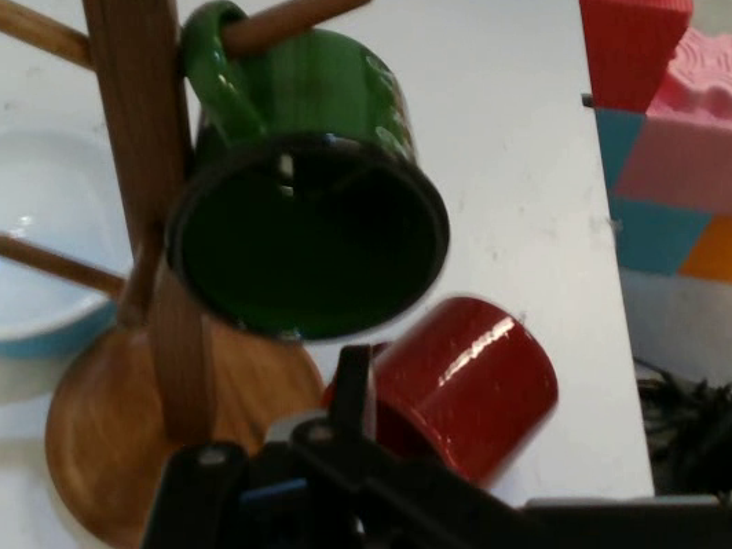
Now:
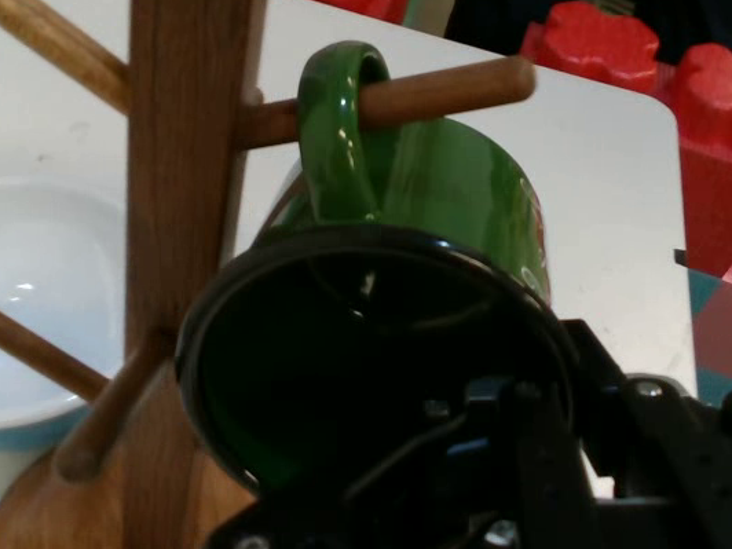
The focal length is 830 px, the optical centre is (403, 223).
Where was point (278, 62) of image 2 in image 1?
out of view
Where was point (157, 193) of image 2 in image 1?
[129, 123]
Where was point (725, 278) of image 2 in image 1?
[648, 113]
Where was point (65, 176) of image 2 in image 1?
[32, 120]
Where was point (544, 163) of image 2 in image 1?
[459, 36]
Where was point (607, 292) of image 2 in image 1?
[525, 142]
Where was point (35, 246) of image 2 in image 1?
[23, 185]
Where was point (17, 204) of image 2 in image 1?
out of view
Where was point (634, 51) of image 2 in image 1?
out of view
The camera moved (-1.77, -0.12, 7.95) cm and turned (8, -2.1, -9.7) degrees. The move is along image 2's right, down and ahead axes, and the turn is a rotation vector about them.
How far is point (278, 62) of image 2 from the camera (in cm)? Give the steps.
Match in image 1: out of view, so can't triangulate
Estimated depth ≈ 67.0 cm
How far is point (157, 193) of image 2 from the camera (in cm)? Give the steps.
Match in image 1: (129, 123)
Lens distortion: small
With the camera's turn undone = (129, 123) rotated by (-8, 2.1, 9.7) degrees = (176, 198)
Shift in x = 176 - 157 = 19 px
Pixels from centre = 176 - 403 = -227 px
Depth = (focal length * move right - pixels from centre * move ahead) / shift = (830 * (-1.77) - (-227) * 7.95) / 19 = (-1469.1 - (-1804.65)) / 19 = 335.55 / 19 = 17.7 cm
